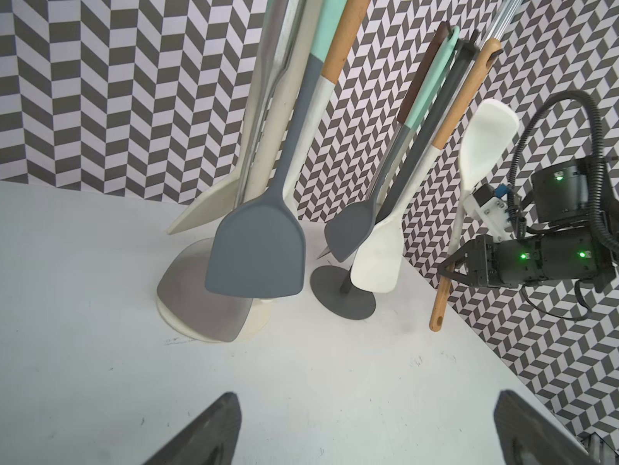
Question: Tell me the distance from the viewpoint to the grey turner @ column 256, row 250. Answer in m. Tell me briefly.
Answer: It's roughly 0.271 m from the lens.

Question: Identify the one closer to the camera: the spot at column 263, row 235 or the white spoon-shaped utensil @ column 377, row 262. Tell me briefly.
Answer: The closer one is the spot at column 263, row 235.

Question: From this vantage point, how far off is the spot at column 173, row 329, in m? Tell me briefly.
Answer: That's 0.324 m.

Question: Quick check: how far is the spot at column 526, row 423 from the white spoon-shaped utensil @ column 377, row 262, in m? Tell me briefly.
Answer: Best guess: 0.363 m.

Question: i need the depth for the spot at column 526, row 423
Answer in m. Tell me briefly.
Answer: Its depth is about 0.062 m.

Question: Is the spot at column 224, row 162 less than 0.3 m away from where the picture was taken? (Y/N)
Answer: N

Question: Depth ordering question: the spot at column 269, row 443 in front of the spot at column 197, row 367 relative to the camera? (Y/N)
Answer: Y

